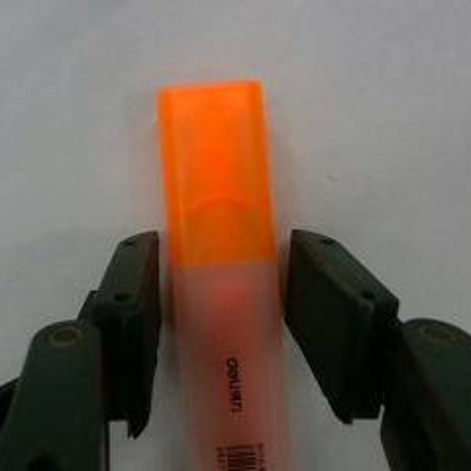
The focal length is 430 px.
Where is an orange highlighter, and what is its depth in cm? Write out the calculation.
Position in the image: (212, 126)
Endpoints: (173, 283), (275, 275)
Size in pixels = sqrt((275 - 173)**2 + (283 - 275)**2) = 102 px
Actual size ~ 2.4 cm
Depth = focal length * actual size / size in pixels = 430 * 2.4 / 102 = 10.1 cm
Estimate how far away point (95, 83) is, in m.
0.111
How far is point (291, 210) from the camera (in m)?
0.113
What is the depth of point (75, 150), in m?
0.112
